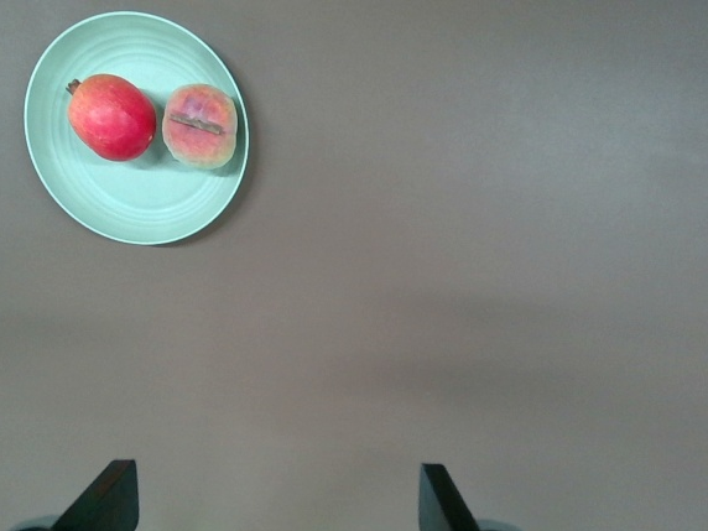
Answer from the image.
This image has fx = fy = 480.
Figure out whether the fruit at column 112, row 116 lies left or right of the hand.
Left.
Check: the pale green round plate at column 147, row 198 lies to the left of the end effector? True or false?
True.
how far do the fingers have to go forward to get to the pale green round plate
About 38.1 cm.
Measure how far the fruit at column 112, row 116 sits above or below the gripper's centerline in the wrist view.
Up 19.5 cm.
